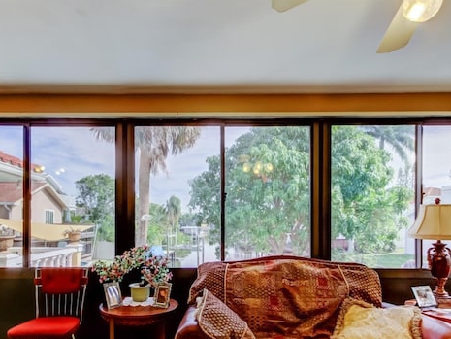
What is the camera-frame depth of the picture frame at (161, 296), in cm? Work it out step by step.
Edge pixels: (163, 282), (160, 307)
True span parallel to the image plane ~ 19.8 cm
Apparent span = sqrt((163 - 160)**2 + (307 - 282)**2) = 25 px
Focal length ~ 330 px
Depth = focal length * true span / apparent span = 330 * 19.8 / 25 = 261.4 cm
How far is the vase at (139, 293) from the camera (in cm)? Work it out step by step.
Edge pixels: (130, 292), (150, 292)
True span parallel to the image plane ~ 16.0 cm
Apparent span = 150 - 130 = 20 px
Depth = focal length * true span / apparent span = 330 * 16.0 / 20 = 264.0 cm
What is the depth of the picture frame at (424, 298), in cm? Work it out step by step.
Edge pixels: (411, 287), (437, 305)
True span parallel to the image plane ~ 24.3 cm
Apparent span = sqrt((437 - 411)**2 + (305 - 287)**2) = 32 px
Depth = focal length * true span / apparent span = 330 * 24.3 / 32 = 250.6 cm
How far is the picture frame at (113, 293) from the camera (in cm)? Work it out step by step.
Edge pixels: (110, 282), (115, 307)
True span parallel to the image plane ~ 19.7 cm
Apparent span = sqrt((115 - 110)**2 + (307 - 282)**2) = 25 px
Depth = focal length * true span / apparent span = 330 * 19.7 / 25 = 260.0 cm
